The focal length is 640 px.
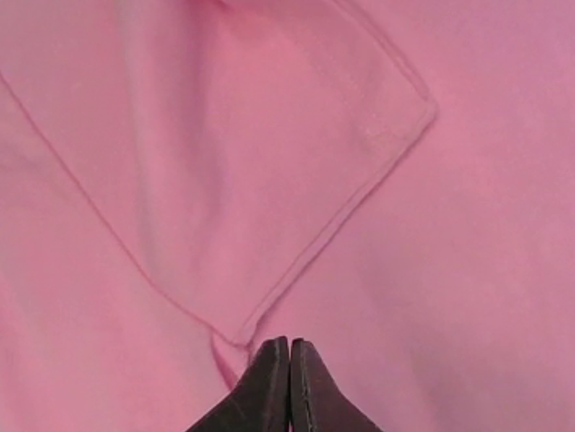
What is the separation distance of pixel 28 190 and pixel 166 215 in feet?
0.18

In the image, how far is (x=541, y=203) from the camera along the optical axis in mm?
206

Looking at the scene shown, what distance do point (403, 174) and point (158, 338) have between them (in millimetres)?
104

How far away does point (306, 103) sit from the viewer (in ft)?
0.73

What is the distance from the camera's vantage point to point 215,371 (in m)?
0.22

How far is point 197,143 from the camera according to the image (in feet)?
0.75

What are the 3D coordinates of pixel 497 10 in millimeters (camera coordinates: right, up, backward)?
(68, 66, -212)

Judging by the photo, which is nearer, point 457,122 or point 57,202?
point 457,122

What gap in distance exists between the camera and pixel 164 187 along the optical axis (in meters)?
0.23

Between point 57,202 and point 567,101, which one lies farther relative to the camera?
point 57,202

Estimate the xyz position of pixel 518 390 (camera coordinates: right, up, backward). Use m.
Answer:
(0.076, -0.057, -0.204)

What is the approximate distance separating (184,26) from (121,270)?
0.09 meters

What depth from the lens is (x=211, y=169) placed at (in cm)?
22.7

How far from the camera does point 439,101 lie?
0.21 m

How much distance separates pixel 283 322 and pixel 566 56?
0.13 metres

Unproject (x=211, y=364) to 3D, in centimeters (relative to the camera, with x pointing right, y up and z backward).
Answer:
(-2.7, -5.3, -22.4)

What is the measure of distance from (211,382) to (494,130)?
0.423 ft

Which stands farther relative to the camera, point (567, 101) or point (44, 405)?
point (44, 405)

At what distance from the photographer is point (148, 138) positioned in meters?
0.23

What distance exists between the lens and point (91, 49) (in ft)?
0.78
